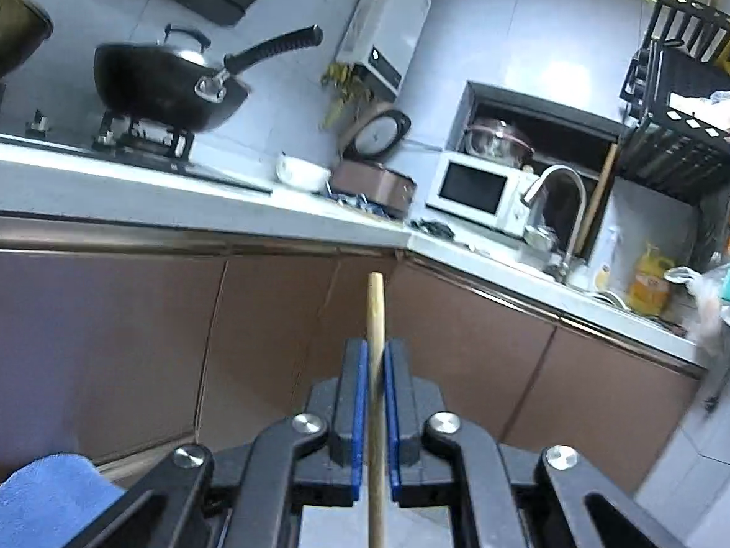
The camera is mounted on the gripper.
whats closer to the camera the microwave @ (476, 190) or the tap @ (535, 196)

I'd say the tap.

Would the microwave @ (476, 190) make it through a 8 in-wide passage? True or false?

false

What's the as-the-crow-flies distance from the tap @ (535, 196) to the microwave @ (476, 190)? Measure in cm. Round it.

Somewhere around 34 cm.

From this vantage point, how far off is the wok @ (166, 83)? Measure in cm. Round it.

47 cm from the camera.

